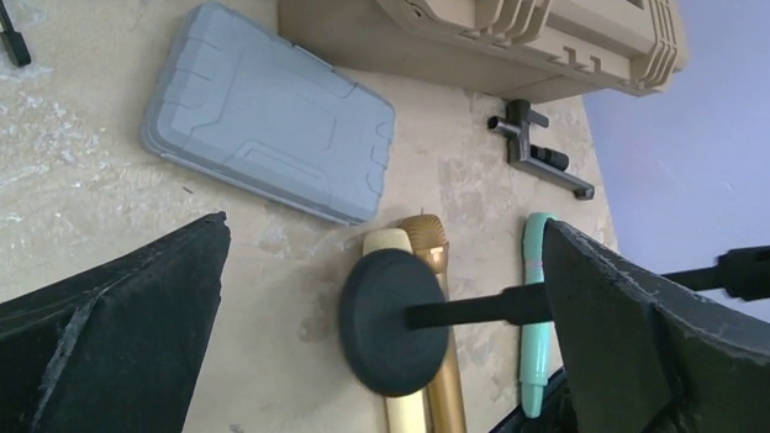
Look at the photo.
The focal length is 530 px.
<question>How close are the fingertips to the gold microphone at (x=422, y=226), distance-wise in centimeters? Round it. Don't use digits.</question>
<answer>Thirty-six centimetres</answer>
